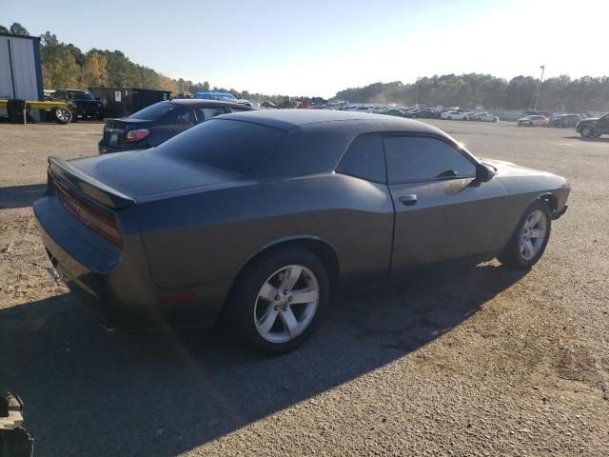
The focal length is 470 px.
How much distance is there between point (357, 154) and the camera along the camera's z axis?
3469mm

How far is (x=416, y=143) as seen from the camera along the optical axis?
3.86 meters

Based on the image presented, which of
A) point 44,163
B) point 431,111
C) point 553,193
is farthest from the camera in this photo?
point 431,111

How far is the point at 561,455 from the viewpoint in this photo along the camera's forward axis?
2389 millimetres

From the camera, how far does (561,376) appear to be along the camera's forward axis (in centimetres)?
308

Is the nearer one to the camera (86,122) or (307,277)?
(307,277)

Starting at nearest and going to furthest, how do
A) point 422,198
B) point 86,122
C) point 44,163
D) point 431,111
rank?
point 422,198
point 44,163
point 86,122
point 431,111

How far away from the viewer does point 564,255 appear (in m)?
5.46

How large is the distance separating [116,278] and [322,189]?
1.40 metres

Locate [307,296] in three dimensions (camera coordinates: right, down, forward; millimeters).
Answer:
(23, 461, 3154)

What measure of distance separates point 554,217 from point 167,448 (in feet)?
15.2

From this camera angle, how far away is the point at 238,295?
2850 mm

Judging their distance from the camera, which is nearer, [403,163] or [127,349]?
[127,349]

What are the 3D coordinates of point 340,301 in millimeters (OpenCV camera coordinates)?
(310, 633, 4051)

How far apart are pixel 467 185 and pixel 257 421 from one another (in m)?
2.68

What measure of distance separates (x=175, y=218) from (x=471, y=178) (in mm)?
2725

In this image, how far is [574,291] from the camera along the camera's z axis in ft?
14.5

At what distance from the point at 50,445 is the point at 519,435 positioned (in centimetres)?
240

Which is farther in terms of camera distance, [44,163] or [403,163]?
[44,163]

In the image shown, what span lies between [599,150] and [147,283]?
74.4ft

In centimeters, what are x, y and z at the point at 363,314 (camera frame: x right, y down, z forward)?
(48, 71, 382)

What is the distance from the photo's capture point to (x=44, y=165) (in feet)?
32.0

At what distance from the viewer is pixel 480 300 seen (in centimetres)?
417
